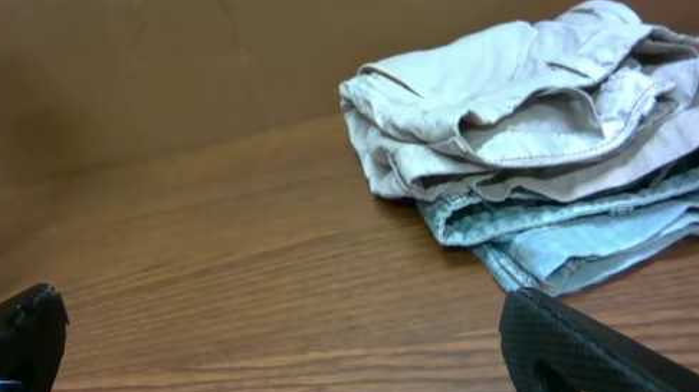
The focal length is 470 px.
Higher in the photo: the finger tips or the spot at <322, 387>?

The finger tips.

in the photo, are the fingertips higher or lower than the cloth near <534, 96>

Lower.

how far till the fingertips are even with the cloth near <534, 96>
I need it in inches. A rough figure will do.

About 10 in.

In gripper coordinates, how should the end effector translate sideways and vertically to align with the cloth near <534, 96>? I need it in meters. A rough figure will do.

Right 0.18 m and down 0.04 m.

